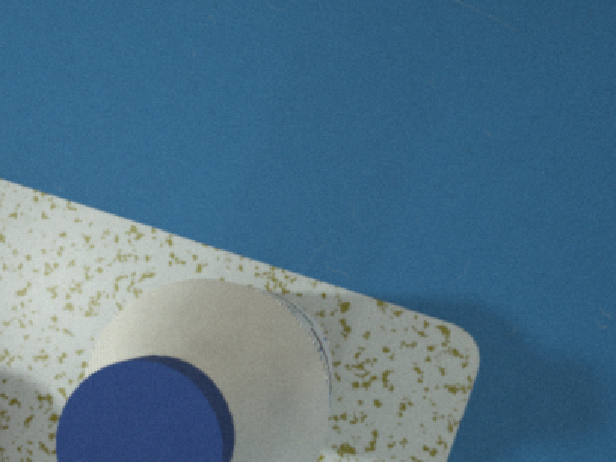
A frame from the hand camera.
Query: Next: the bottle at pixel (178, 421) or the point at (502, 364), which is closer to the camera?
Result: the bottle at pixel (178, 421)
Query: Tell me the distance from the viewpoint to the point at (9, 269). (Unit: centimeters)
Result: 30.0 centimeters
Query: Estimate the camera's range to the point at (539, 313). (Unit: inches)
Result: 11.4 inches
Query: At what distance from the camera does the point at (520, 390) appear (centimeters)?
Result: 28.7 centimeters
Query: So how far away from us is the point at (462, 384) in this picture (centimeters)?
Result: 28.7 centimeters
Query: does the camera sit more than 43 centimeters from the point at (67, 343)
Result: no
